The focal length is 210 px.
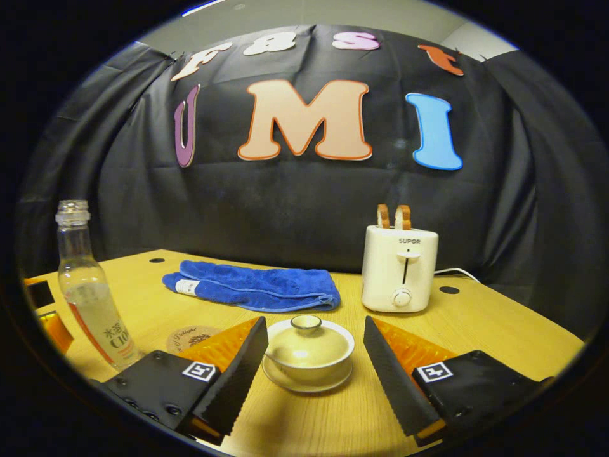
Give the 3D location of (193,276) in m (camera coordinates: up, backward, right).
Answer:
(-0.123, -0.410, -0.261)

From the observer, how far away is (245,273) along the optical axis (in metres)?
0.45

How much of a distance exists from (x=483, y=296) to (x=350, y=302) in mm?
348

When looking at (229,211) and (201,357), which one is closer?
(201,357)

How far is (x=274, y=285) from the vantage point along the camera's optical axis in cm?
40.4

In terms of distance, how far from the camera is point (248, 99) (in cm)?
51.9

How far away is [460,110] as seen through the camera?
41.7 centimetres

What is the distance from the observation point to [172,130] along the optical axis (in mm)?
600

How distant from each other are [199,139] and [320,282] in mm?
618

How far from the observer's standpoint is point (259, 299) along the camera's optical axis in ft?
1.13

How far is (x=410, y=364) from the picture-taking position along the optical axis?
2.81 inches

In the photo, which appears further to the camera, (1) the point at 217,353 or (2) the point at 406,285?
(2) the point at 406,285

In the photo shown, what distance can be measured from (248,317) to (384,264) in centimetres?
25.5

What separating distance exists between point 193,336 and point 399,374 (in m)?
0.27

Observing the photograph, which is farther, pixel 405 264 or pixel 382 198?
pixel 382 198

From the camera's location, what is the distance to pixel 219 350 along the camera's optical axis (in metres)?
0.09

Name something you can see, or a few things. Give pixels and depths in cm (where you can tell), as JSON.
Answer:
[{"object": "counter", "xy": [486, 330]}, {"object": "lidded teacup", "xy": [308, 349], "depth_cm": 14.5}, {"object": "coaster", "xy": [191, 336], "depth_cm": 21.2}, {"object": "blue towel", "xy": [254, 289], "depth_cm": 37.6}, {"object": "toaster", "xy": [399, 270], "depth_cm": 30.6}]

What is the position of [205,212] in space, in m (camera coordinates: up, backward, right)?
(0.060, -0.621, -0.335)
